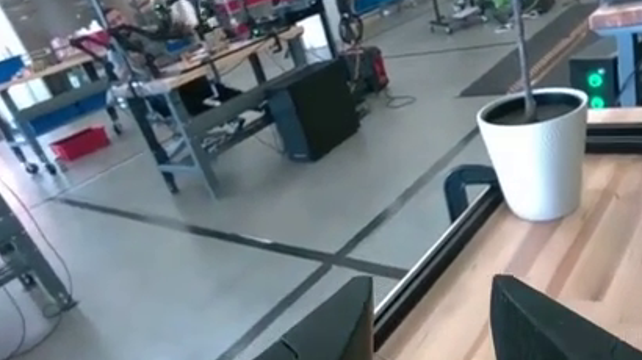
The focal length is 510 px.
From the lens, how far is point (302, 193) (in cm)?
337.3

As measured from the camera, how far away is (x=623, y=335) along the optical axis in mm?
416

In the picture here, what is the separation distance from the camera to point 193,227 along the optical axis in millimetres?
3421

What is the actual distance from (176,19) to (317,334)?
4.294m

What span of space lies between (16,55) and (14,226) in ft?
11.250

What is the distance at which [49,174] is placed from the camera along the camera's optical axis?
553.2 cm

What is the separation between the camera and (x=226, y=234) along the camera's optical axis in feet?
10.418

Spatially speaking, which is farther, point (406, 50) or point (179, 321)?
point (406, 50)

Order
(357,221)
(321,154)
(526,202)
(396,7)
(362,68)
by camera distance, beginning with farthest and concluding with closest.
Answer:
(396,7) → (362,68) → (321,154) → (357,221) → (526,202)

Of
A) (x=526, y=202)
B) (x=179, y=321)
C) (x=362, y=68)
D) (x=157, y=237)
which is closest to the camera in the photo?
(x=526, y=202)

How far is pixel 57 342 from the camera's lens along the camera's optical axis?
264.4 cm

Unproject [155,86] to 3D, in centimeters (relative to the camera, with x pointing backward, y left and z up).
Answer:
(-356.1, 106.4, 60.6)

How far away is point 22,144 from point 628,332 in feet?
20.535

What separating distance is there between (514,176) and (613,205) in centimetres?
13.6

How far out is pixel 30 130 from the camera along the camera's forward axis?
17.598ft

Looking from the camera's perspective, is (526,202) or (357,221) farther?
(357,221)

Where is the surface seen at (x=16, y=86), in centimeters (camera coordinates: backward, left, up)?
(-546.5, 294.1, 89.8)

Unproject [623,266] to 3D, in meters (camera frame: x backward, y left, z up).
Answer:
(-0.496, -0.323, -0.092)

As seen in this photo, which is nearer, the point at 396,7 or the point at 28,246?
the point at 28,246

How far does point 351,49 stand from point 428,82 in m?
0.784

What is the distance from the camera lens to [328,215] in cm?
296.0

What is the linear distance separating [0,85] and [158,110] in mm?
2298

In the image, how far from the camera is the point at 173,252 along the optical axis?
124.26 inches
